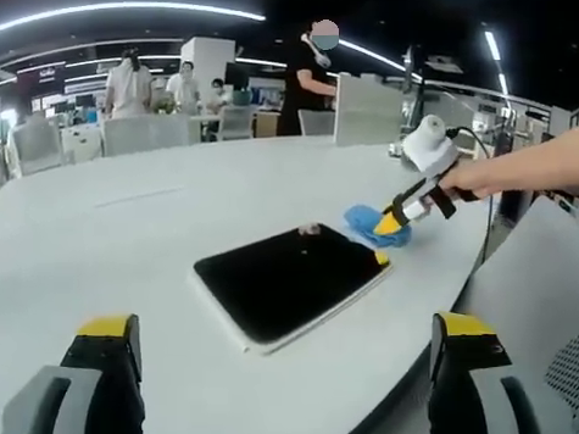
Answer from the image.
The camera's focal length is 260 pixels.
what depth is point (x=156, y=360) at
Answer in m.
0.183 meters
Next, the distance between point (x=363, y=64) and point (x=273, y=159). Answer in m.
5.061 meters
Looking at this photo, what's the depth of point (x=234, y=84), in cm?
378.6 centimeters
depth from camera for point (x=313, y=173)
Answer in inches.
31.6 inches
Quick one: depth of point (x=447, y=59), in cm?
393.4 centimeters
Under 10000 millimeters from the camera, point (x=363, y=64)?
yes
